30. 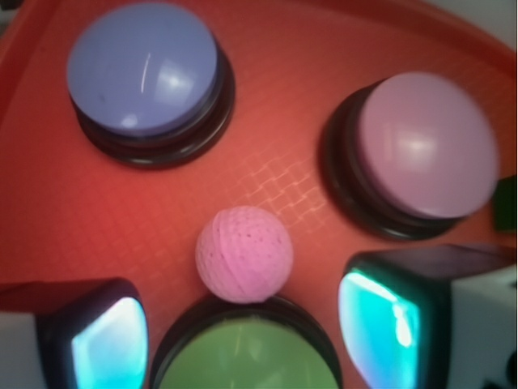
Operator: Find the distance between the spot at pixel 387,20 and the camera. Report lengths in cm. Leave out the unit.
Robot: 16.2
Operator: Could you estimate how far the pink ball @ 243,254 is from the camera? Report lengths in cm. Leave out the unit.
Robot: 10.0
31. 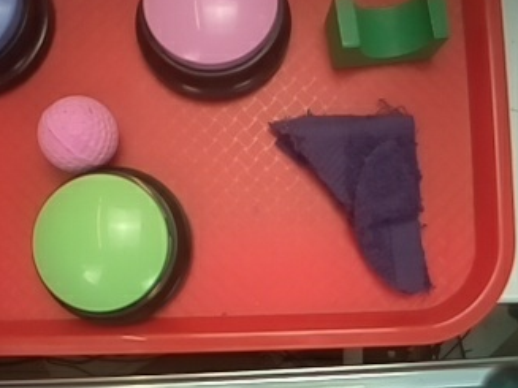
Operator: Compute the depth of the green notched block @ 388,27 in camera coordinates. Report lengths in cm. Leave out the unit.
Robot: 29.3
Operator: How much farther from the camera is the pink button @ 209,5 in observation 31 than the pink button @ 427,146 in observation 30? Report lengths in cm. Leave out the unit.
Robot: 16.5
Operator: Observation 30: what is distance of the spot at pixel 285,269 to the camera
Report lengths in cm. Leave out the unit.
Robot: 10.5
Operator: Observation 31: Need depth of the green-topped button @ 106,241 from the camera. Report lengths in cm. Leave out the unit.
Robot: 26.0
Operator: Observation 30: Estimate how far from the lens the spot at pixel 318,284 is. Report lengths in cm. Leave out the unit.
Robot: 13.0
